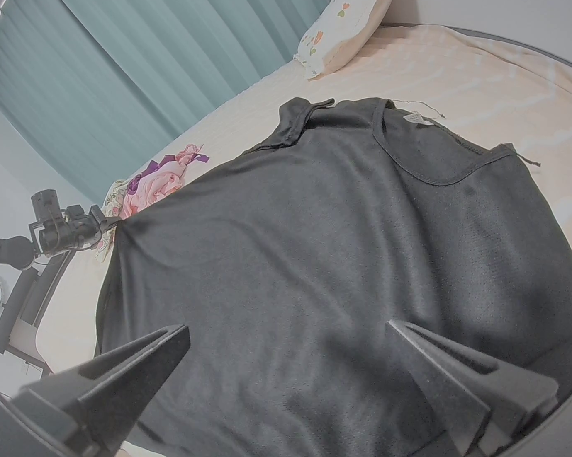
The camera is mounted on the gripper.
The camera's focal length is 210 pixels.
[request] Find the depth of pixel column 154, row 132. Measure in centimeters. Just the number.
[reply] 157.2
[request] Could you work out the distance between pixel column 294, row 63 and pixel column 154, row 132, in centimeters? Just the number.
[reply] 138.7
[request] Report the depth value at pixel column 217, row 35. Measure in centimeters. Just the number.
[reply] 106.7
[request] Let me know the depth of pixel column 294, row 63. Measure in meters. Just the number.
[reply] 0.837
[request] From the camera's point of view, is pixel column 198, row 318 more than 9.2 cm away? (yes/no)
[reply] Yes.
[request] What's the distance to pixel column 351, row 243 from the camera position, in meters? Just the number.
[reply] 0.171
